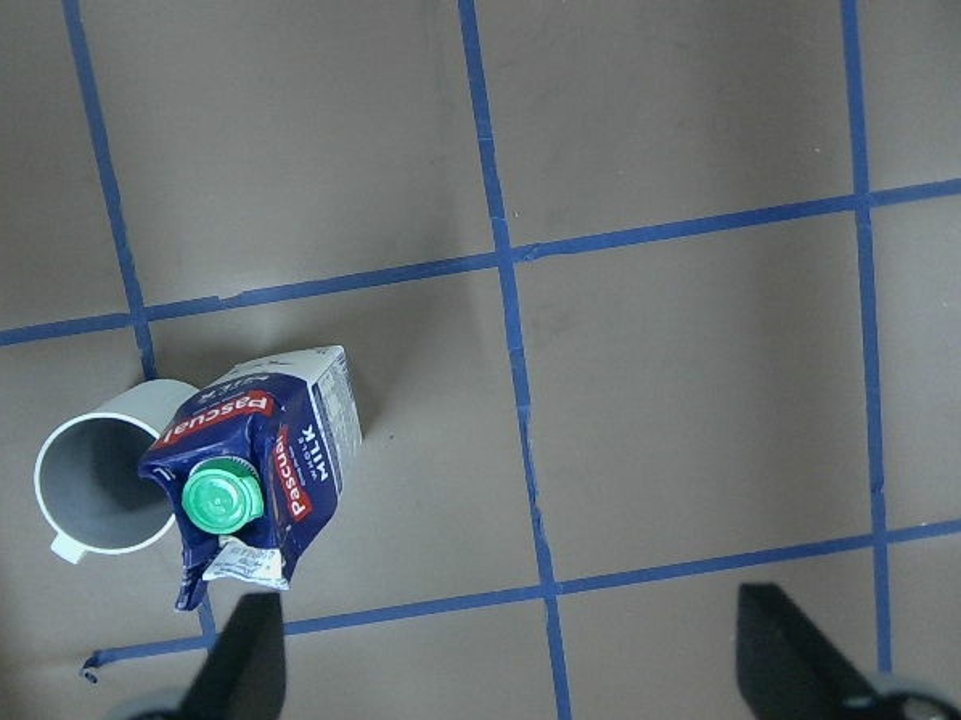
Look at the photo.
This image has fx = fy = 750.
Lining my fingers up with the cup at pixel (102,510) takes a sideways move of 22.5cm to the left.
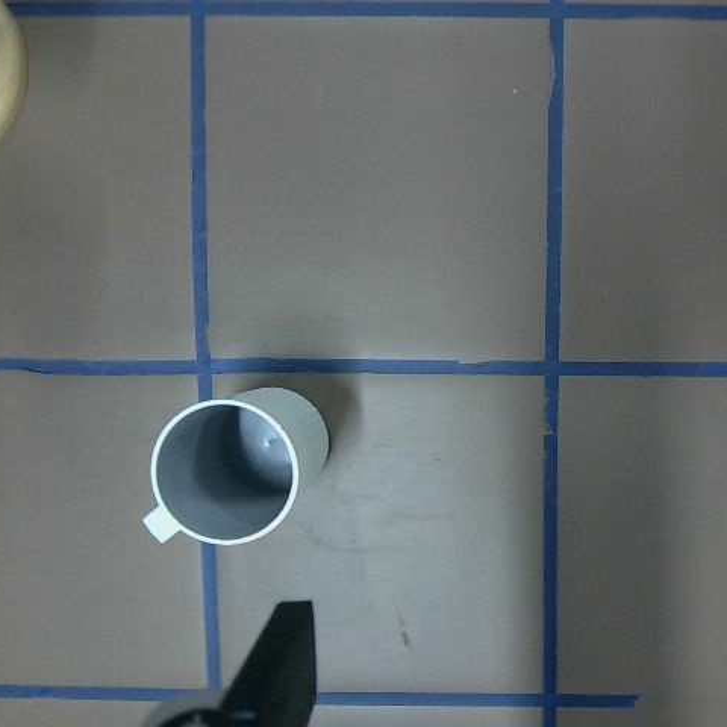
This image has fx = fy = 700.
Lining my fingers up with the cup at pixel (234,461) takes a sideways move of 18.0cm to the left.
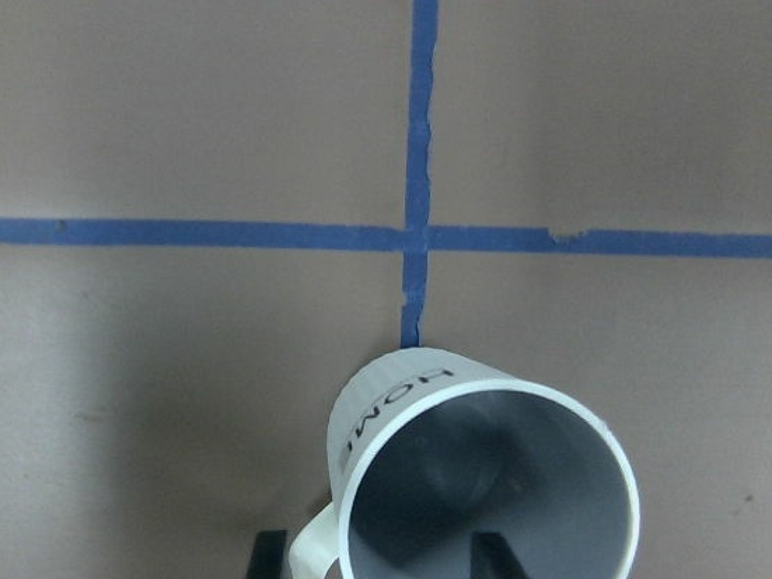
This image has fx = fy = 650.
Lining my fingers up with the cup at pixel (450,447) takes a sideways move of 3.8cm to the right.
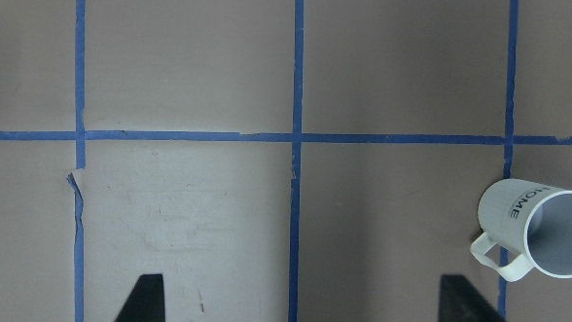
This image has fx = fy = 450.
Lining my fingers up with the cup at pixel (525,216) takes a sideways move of 23.1cm to the right.
